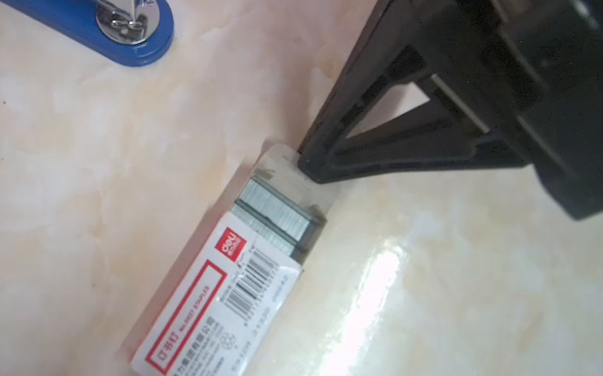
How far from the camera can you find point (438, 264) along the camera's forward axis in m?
0.213

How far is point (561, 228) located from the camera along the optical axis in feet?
0.780

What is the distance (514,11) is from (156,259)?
0.465 ft

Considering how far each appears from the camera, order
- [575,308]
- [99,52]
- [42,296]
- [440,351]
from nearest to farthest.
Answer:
1. [42,296]
2. [99,52]
3. [440,351]
4. [575,308]

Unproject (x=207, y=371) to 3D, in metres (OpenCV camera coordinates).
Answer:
(-0.038, 0.067, 0.165)

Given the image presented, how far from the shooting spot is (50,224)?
0.517 ft

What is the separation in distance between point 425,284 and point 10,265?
0.589 ft

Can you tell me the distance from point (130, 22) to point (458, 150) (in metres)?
0.140

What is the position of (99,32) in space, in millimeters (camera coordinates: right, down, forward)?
(-89, -65, 169)

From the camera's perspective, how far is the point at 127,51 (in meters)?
0.174

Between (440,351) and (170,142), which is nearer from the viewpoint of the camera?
(170,142)

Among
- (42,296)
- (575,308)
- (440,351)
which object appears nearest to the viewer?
(42,296)

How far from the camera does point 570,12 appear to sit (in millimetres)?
96

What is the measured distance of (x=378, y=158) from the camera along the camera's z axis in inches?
7.02

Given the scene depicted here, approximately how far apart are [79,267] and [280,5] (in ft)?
0.494

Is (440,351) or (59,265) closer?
(59,265)

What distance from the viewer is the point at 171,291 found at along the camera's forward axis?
17.0cm

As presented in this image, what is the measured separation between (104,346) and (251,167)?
0.094 meters

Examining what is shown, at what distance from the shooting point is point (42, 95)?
16.5 centimetres

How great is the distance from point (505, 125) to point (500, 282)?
0.103 m

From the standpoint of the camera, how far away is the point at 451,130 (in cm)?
16.7

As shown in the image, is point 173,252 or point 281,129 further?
point 281,129

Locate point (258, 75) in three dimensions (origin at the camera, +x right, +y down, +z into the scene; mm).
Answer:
(-22, -51, 200)
